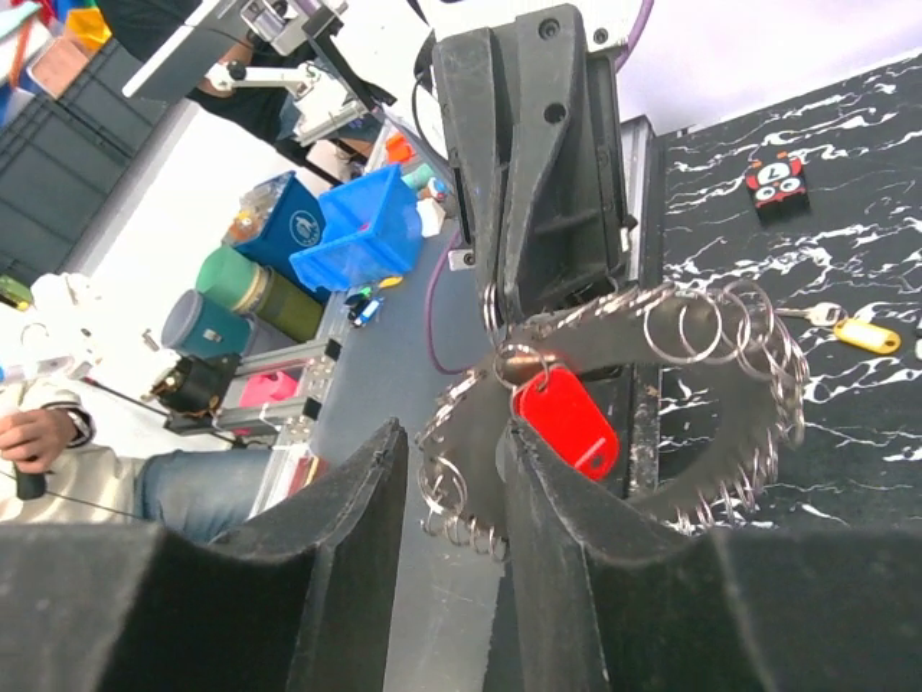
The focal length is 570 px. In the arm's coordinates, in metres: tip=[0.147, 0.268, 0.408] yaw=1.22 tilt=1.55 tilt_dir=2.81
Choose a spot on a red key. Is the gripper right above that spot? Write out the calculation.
Red key: pixel (555, 402)
Where the gripper would land: (761, 666)
Gap right in the picture ≈ 0.015 m (measured in the arm's xy plane; from this camera angle, the point appears left of the landing spot)
Gap up in the picture ≈ 0.020 m
Picture right, in the arm's axes = (cos(yaw), sin(yaw)) = (cos(1.22), sin(1.22)) = (0.344, 0.939)
Picture up, in the arm's axes = (-sin(yaw), cos(yaw)) = (-0.939, 0.344)
Move = gap right · picture right + gap up · picture up = 0.015 · (0.344, 0.939) + 0.020 · (-0.939, 0.344) = (-0.014, 0.021) m
Goal = tip + move = (0.147, 0.268) + (-0.014, 0.021) = (0.133, 0.289) m
Length of the move = √((-0.014)² + 0.021²) = 0.025 m
Lined up (within 0.02 m)? 0.025 ≥ 0.02, so no
